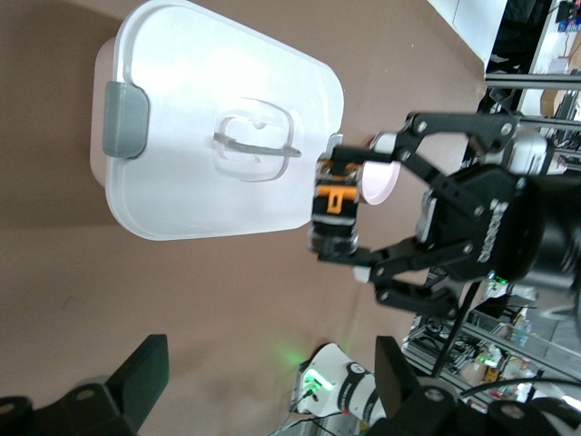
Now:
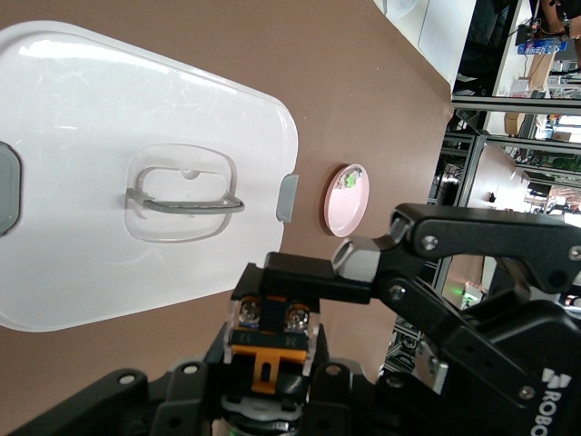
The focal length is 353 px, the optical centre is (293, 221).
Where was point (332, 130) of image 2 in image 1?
[368, 103]
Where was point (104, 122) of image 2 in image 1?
[203, 76]
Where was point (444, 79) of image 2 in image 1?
[478, 57]
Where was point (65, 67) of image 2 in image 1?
[181, 32]
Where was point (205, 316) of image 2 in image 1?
[253, 265]
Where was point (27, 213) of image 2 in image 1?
[150, 143]
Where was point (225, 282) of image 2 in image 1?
[283, 221]
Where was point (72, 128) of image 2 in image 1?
[182, 80]
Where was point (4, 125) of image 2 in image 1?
[141, 75]
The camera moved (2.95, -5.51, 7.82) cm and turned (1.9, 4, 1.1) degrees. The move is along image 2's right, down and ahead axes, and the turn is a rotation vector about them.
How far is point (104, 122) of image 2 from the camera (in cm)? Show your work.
In image 1: (203, 76)
Lens distortion: small
Corrected for the turn = (203, 76) rotated by (-1.9, -4, -1.1) degrees = (175, 89)
Parallax in x = 175 - 104 = 71 px
Pixels from centre = 175 - 293 = -118 px
Depth = (focal length × move right - pixels from centre × move ahead) / parallax = (353 × 2.95 - (-118) × 7.82) / 71 = (1041.35 - (-922.76)) / 71 = 1964.11 / 71 = 27.7 cm
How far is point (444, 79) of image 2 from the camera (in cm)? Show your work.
In image 1: (478, 57)
Lens distortion: small
Corrected for the turn = (478, 57) rotated by (-1.9, -4, -1.1) degrees = (442, 73)
Parallax in y = 73 - 79 = -6 px, too small to triangulate
Estimated depth ≈ 123.4 cm
